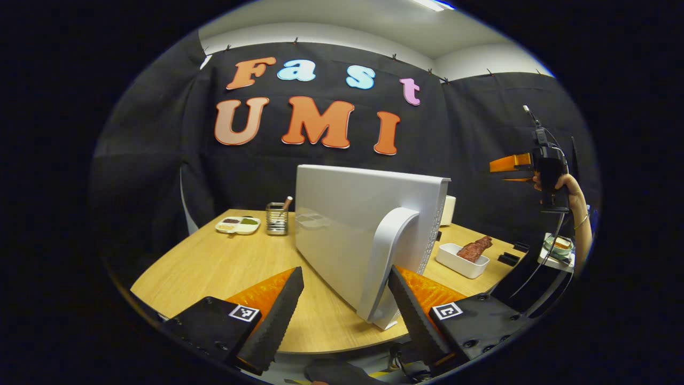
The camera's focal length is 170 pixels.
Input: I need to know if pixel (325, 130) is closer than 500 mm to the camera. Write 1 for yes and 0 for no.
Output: 0
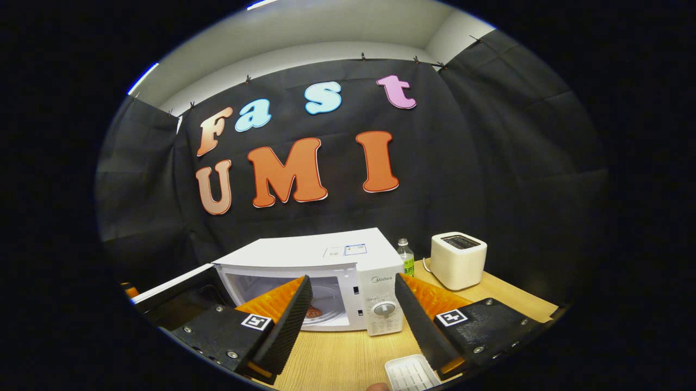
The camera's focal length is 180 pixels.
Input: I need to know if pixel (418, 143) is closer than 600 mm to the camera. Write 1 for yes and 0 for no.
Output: 0
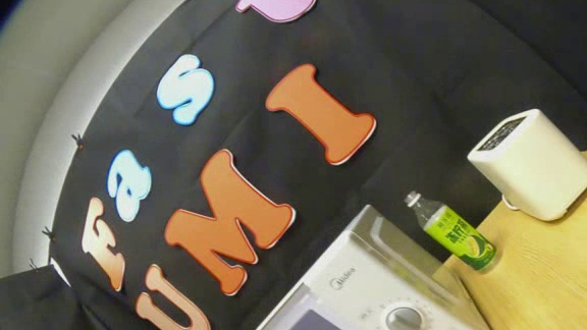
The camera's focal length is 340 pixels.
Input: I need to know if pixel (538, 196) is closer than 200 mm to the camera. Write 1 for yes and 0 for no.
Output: 0
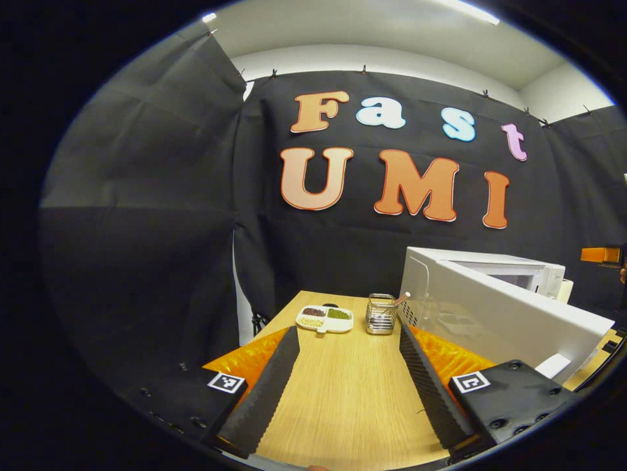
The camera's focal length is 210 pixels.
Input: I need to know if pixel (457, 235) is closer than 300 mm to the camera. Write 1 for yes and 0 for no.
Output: 0
